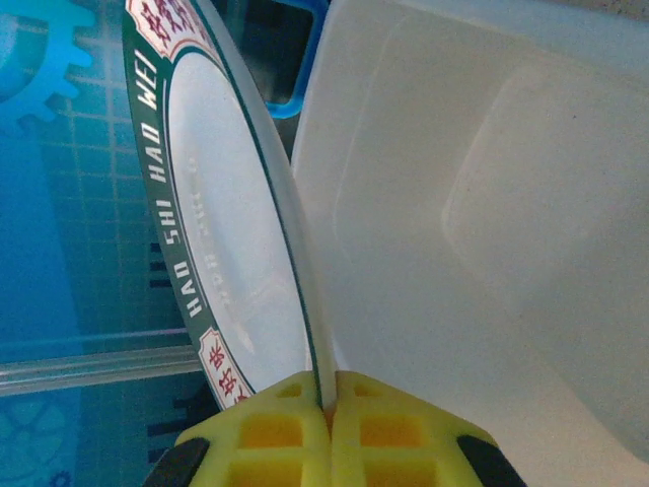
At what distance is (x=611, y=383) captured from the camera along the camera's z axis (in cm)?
28.0

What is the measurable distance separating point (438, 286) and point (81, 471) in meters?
0.642

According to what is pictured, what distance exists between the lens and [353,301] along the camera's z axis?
318mm

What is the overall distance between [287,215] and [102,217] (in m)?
0.496

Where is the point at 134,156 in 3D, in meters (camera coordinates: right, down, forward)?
(-0.210, -0.100, 0.432)

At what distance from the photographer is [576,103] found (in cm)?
30.3

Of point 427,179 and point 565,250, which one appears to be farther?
point 427,179

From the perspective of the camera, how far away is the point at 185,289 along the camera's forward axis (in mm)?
211

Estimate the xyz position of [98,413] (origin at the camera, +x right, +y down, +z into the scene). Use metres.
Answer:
(-0.394, 0.288, 0.682)

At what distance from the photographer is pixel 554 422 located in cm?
30.0

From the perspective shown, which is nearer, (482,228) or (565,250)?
(565,250)

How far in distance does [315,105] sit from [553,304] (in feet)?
0.833

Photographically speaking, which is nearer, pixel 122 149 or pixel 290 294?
pixel 290 294

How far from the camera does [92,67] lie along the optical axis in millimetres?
352

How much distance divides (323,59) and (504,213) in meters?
0.209

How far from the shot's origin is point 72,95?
366mm

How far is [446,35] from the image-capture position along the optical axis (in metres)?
0.312

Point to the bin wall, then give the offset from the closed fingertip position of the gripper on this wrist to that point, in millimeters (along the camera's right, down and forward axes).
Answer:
(487, 203), offset (154, -77, 288)
